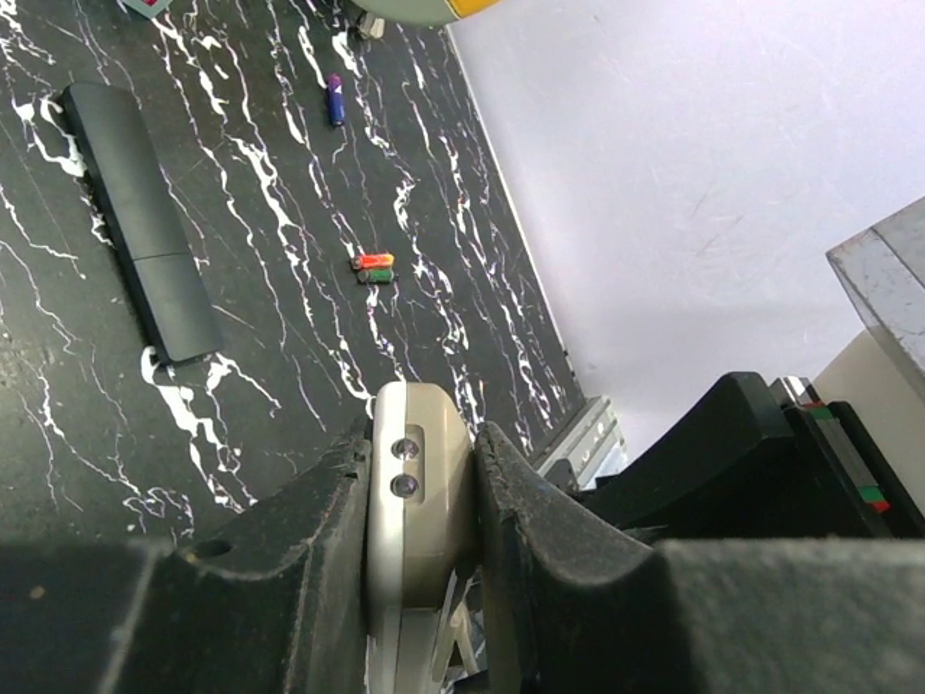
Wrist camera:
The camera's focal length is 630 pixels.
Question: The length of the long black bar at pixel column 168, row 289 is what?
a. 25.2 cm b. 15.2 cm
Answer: b

